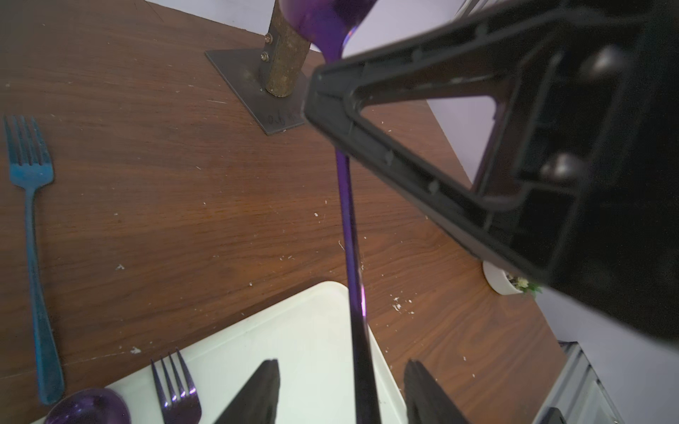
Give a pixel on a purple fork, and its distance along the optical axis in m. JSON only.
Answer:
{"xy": [182, 410], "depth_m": 0.190}

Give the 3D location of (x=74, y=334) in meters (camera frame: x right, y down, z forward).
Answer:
(-0.203, 0.073, 0.181)

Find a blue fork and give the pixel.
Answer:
[33, 249]

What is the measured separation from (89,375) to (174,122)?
25.7 cm

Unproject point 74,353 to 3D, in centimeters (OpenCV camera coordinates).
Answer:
(-19.8, 8.5, 17.7)

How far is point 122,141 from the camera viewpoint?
0.26m

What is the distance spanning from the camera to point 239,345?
22.9 centimetres

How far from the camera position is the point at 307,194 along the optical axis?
35.5 centimetres

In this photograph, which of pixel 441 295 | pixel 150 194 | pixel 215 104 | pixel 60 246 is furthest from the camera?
pixel 441 295

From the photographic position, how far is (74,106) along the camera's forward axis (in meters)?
0.25

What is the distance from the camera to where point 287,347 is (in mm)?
252

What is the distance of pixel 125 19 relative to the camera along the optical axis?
1.056 ft

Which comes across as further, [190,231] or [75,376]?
[190,231]

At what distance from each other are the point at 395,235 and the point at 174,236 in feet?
1.04

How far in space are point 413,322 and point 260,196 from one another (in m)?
0.28

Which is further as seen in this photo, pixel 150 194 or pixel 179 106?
pixel 179 106

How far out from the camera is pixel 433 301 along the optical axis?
396mm

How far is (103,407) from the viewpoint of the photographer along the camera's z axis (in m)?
0.16

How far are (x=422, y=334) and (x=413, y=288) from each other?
6.4cm
